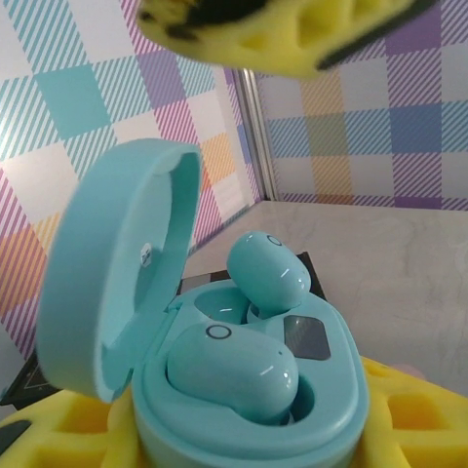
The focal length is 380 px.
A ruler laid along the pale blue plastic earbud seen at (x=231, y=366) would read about 21 mm.
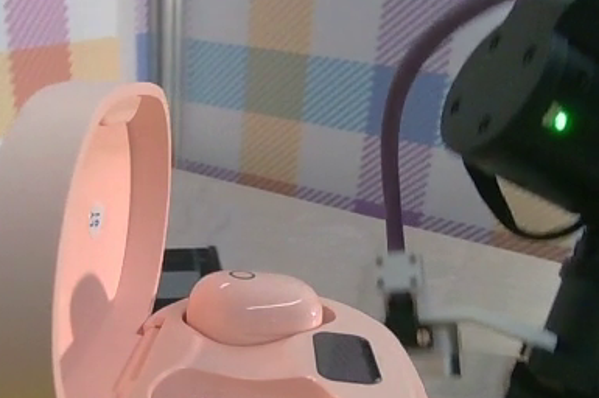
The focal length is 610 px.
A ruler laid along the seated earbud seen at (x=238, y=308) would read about 20 mm.
